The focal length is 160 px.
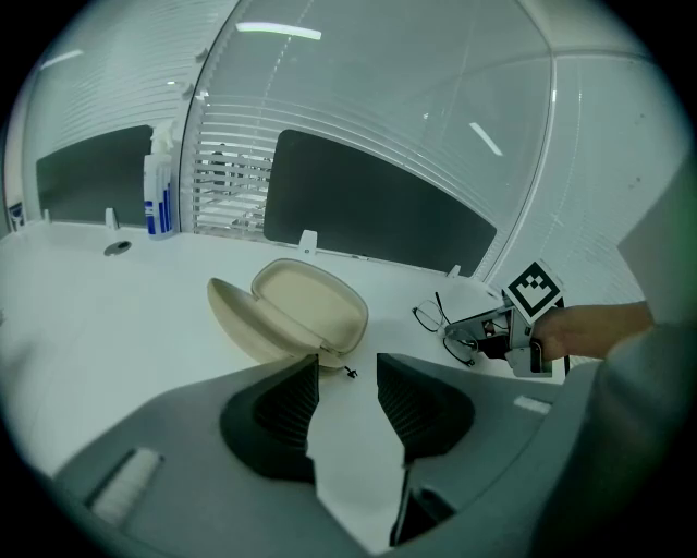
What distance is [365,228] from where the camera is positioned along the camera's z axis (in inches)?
15.65

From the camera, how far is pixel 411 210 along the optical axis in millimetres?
400

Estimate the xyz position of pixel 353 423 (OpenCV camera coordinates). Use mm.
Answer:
(4, 162, 146)

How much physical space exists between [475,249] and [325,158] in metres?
0.620

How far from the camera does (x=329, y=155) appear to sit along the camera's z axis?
28.6 cm

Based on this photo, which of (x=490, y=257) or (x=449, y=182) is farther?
(x=490, y=257)

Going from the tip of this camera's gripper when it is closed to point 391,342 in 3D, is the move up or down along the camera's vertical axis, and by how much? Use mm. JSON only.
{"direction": "down", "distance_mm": 57}

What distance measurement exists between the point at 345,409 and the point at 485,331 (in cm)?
22.2

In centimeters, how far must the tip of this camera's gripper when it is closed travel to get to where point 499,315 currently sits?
22.1

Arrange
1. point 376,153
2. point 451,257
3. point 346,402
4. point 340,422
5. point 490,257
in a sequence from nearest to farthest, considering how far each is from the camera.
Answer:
point 340,422, point 346,402, point 376,153, point 451,257, point 490,257

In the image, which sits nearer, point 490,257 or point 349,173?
point 349,173

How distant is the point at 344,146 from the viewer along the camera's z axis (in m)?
0.283

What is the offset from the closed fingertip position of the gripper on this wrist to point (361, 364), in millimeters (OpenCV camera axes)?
(8, 68, 101)

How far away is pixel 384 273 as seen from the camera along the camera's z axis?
0.438 metres

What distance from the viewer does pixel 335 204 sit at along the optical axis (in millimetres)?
346

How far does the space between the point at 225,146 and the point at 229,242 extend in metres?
0.218

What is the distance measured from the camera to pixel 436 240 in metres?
0.476

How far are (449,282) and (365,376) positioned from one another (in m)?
0.498

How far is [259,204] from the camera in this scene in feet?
1.095

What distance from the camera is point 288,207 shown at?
1.057 feet

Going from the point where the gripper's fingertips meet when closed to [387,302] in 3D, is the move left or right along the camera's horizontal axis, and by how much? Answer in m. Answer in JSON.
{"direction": "right", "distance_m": 0.071}

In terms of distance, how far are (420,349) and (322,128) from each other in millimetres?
493

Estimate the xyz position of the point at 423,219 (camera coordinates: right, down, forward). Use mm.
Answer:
(205, -159, 424)

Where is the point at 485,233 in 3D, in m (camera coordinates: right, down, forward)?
(0.528, -0.167, 0.525)

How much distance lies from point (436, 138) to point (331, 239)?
40.7 centimetres

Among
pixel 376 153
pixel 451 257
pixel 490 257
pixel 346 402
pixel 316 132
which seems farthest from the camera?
pixel 490 257

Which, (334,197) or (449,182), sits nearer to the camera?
(334,197)
